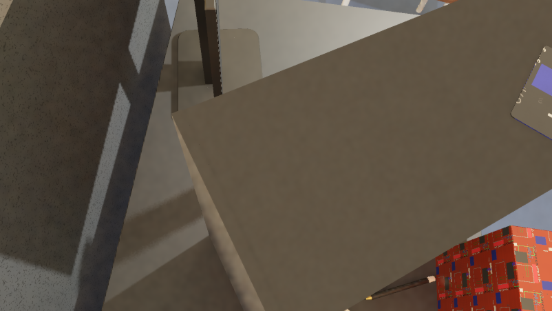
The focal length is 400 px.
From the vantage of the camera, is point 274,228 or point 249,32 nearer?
point 274,228

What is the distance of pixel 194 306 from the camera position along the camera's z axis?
631 millimetres

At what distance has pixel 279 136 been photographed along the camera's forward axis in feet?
0.95

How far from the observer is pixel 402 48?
33.2cm

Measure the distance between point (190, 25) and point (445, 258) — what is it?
671mm

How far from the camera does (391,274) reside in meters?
0.26

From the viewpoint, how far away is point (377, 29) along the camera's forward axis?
2.913ft

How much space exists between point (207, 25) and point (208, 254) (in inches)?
17.68

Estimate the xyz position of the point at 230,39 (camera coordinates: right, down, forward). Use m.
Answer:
(-0.096, -0.243, 0.830)

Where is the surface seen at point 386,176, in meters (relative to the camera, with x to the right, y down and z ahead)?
(0.078, 0.015, 0.285)

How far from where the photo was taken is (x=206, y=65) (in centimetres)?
72.5

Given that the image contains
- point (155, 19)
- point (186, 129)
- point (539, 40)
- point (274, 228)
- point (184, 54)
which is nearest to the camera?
point (274, 228)

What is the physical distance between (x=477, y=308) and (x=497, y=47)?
1.242ft

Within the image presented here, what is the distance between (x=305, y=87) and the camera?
308mm

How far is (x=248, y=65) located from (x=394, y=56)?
51.4 cm

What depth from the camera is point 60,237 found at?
56.9 centimetres

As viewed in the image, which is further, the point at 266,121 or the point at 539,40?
the point at 539,40
